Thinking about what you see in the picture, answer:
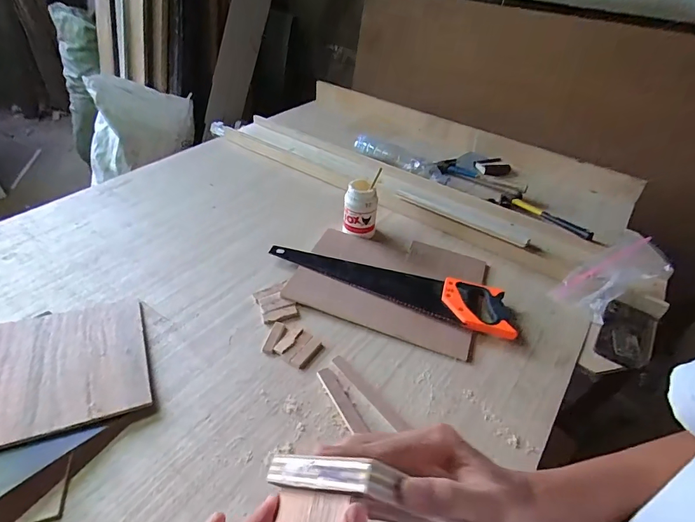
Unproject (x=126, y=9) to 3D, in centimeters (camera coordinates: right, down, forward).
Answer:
(-104.8, -119.1, 192.5)

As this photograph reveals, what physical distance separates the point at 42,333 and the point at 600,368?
98.7 cm

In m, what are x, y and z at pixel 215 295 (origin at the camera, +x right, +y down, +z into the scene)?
(-0.273, 0.073, 0.835)

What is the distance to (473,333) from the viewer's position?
0.759m

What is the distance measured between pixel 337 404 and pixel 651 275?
0.693m

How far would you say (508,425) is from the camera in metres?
0.638

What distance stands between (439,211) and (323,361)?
0.507 metres

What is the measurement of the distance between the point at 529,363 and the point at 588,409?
2.863ft

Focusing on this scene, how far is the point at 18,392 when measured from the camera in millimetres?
601

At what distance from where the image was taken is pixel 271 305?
0.799 meters

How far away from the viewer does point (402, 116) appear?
1.409 meters

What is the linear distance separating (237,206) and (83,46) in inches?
73.67

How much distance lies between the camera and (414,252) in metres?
0.946

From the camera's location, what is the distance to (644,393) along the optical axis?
1353mm

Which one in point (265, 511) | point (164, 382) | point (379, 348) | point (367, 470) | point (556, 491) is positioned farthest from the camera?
point (379, 348)

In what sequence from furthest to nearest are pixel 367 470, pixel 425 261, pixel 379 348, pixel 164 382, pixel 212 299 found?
pixel 425 261 > pixel 212 299 > pixel 379 348 > pixel 164 382 > pixel 367 470

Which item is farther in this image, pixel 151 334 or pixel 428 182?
pixel 428 182

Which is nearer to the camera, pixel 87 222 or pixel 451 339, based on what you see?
pixel 451 339

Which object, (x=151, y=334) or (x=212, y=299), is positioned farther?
(x=212, y=299)

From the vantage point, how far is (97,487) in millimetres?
540

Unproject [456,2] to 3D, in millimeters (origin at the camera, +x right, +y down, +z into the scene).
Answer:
(377, -895, 1412)

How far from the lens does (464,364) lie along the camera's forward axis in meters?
0.717

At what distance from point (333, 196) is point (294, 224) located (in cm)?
14.3
